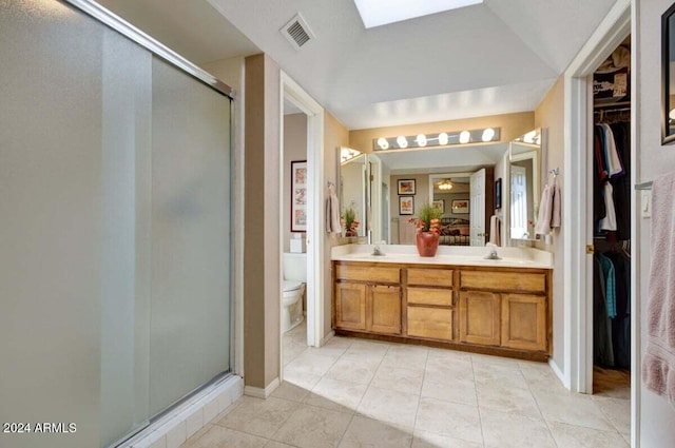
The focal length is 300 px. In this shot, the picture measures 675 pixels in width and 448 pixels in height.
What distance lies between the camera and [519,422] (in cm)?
170

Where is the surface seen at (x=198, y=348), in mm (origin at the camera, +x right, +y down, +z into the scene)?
(-781, 701, 1716)

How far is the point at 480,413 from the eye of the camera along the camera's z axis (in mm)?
1779

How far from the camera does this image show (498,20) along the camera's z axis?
1993mm

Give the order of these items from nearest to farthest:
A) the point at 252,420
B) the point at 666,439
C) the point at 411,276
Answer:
the point at 666,439, the point at 252,420, the point at 411,276

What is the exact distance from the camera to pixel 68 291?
111cm

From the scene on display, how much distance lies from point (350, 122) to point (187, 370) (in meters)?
2.64

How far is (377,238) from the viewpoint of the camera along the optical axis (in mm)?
3404

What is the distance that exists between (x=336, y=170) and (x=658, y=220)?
8.03 ft

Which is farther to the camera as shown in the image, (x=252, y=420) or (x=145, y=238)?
(x=252, y=420)

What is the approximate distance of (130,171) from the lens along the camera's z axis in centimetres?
134

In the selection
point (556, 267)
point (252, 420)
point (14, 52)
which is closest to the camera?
point (14, 52)

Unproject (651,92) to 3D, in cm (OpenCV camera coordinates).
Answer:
(127, -53, 124)

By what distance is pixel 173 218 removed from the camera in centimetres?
158

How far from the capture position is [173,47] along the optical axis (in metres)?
1.88

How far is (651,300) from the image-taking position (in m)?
1.06

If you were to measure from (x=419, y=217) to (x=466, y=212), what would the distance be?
18.7 inches

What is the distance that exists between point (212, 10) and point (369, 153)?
2160 mm

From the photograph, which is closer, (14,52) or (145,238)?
(14,52)

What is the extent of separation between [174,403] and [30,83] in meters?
1.51

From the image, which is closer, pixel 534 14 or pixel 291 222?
pixel 534 14

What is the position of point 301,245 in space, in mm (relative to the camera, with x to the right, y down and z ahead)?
(-436, 253, 3656)

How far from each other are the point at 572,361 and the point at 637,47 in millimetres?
1833
